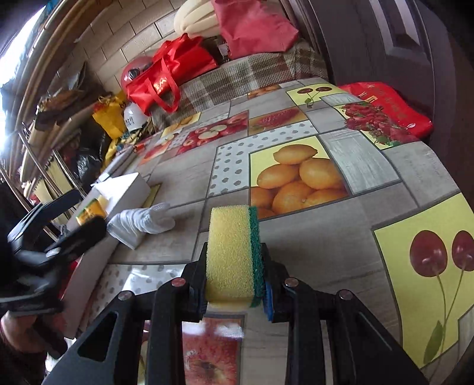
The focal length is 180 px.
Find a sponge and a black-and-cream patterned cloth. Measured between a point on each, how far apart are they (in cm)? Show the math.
Sponge: at (234, 265), depth ≈ 8.8 cm
Black-and-cream patterned cloth: at (236, 78), depth ≈ 55.7 cm
Gap in the image plane ≈ 47.6 cm
Depth gap = 55.7 - 8.8 = 46.9 cm
Distance = √(gap in the image plane² + depth gap²) = √(47.6² + 46.9²) = 66.8 cm
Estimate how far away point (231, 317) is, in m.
0.11
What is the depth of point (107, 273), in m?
0.19
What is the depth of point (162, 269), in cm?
16.8
